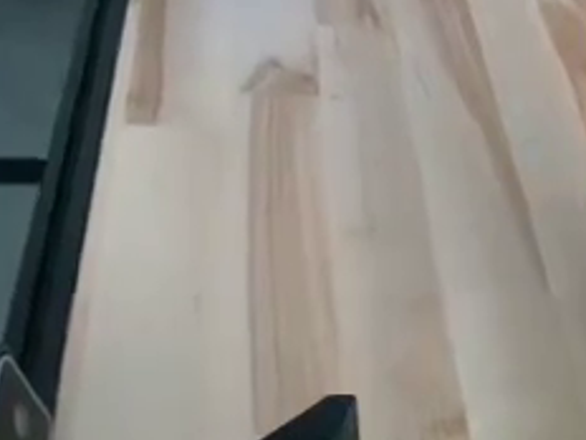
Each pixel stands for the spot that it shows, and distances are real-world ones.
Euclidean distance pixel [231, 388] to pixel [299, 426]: 8.3 inches.
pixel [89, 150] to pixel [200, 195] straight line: 2.2 inches.
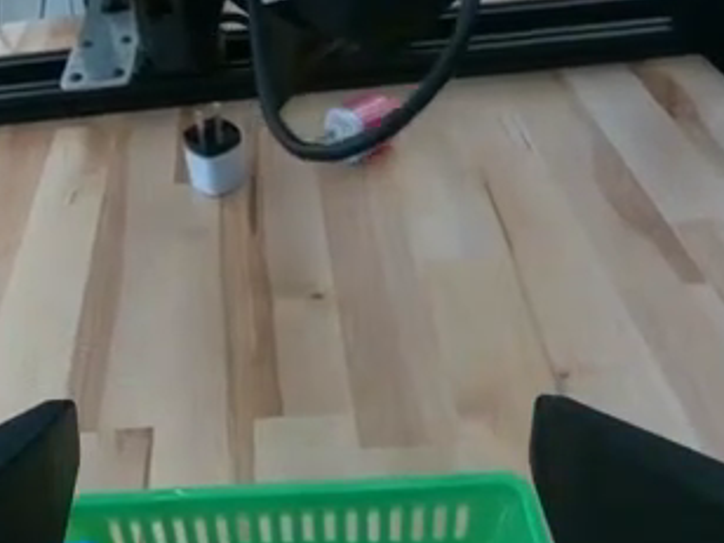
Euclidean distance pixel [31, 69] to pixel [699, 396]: 18.8 inches.
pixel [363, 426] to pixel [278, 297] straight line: 3.5 inches.
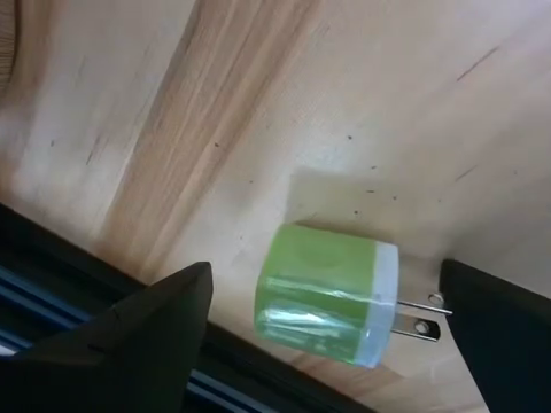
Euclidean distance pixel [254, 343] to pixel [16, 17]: 5.3 inches.
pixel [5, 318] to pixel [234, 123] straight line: 5.8 inches.
